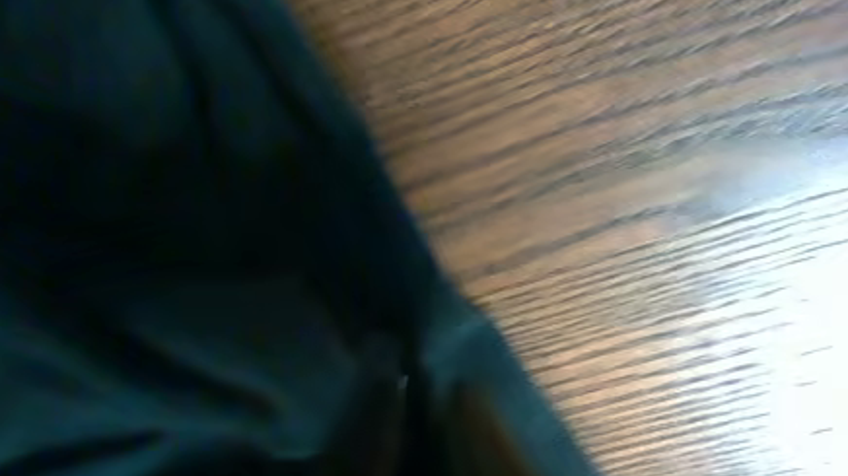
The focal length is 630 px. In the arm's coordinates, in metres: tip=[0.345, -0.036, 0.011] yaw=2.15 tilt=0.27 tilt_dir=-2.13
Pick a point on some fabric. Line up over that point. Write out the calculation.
Fabric: pixel (123, 276)
Spot straight below the gripper: (432, 355)
Offset right in the image ≈ -0.057 m
Offset up in the image ≈ 0.011 m
Image right, in the arm's axes = (cos(yaw), sin(yaw)) = (cos(2.15), sin(2.15)) = (-0.547, 0.837)
Image up, in the arm's axes = (-sin(yaw), cos(yaw)) = (-0.837, -0.547)
Move = offset right × image right + offset up × image up = -0.057 × (-0.547, 0.837) + 0.011 × (-0.837, -0.547) = (0.022, -0.054) m
Goal = tip + move = (0.345, -0.036) + (0.022, -0.054) = (0.367, -0.090) m
Length of the move = √(0.022² + (-0.054)²) = 0.058 m
Lined up already (within 0.02 m)? 0.058 ≥ 0.02, so no
